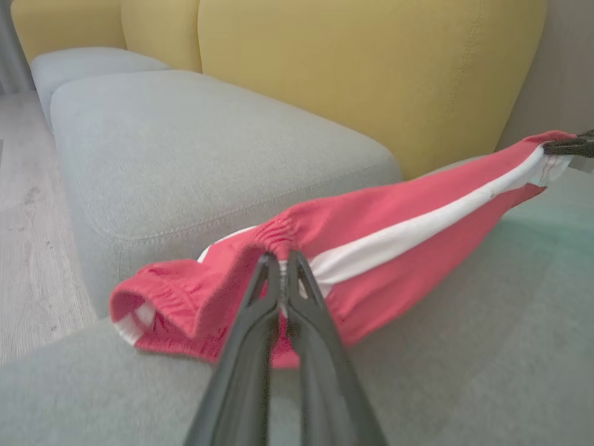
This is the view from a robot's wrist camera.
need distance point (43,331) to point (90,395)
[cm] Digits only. 62
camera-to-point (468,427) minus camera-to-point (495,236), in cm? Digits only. -15
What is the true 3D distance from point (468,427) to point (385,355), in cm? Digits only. 5
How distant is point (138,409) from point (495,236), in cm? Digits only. 32
